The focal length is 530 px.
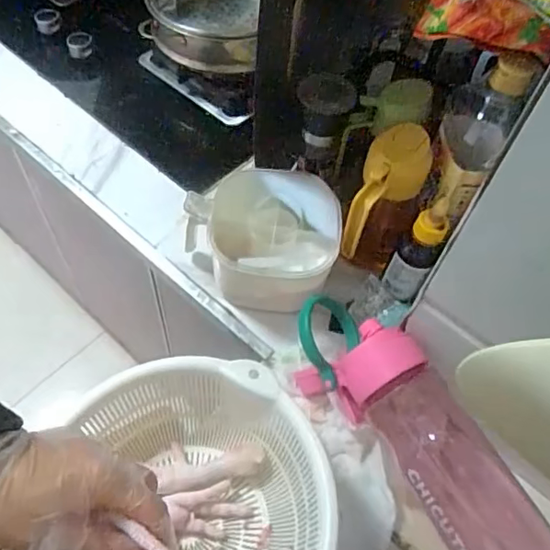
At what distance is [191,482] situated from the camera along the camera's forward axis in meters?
0.479

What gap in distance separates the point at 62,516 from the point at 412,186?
0.396 meters

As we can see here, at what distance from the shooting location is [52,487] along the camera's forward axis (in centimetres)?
30.7

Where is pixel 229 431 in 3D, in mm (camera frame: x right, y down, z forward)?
(-43, 146, 509)

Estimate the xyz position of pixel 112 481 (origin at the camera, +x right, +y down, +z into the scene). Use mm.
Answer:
(-98, 124, 328)

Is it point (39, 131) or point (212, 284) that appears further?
point (39, 131)

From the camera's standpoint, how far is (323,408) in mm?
543

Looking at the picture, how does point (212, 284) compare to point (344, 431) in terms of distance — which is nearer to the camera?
point (344, 431)

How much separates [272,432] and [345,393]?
0.077m

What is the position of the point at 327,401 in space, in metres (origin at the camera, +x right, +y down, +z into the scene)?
(0.053, 0.126, 0.543)

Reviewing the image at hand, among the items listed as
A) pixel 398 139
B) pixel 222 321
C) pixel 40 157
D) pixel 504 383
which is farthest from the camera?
pixel 40 157

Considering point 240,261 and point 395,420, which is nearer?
point 395,420

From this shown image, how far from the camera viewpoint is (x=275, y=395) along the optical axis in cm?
46.0

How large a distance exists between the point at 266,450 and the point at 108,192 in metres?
0.386

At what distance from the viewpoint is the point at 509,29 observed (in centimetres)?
41.9

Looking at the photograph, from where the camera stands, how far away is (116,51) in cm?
82.8

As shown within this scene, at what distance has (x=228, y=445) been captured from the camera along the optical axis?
51.2 cm

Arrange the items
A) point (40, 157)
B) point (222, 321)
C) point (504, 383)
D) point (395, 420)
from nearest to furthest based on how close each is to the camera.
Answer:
point (504, 383)
point (395, 420)
point (222, 321)
point (40, 157)

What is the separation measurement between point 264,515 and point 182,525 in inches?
2.79

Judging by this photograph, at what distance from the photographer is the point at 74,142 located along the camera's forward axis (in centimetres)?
72.4

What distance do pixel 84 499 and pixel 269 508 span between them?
213 mm

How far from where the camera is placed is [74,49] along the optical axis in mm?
778

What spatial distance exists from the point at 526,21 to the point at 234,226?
32.7cm
